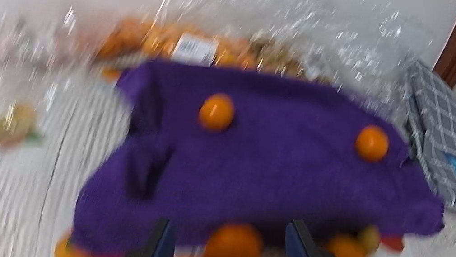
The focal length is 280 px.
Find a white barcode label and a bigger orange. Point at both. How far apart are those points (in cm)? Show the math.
White barcode label: pixel (193, 49), depth ≈ 36.9 cm
Bigger orange: pixel (233, 248), depth ≈ 17.6 cm
Offset in the image plane ≈ 21.5 cm
Depth offset = 36.9 - 17.6 = 19.3 cm
Straight-line distance = √(offset in the image plane² + depth offset²) = √(21.5² + 19.3²) = 28.9 cm
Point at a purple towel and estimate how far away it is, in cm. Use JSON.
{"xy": [286, 160], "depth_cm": 28.7}
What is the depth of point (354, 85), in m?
0.37
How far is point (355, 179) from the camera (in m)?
0.29
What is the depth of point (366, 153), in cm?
30.6
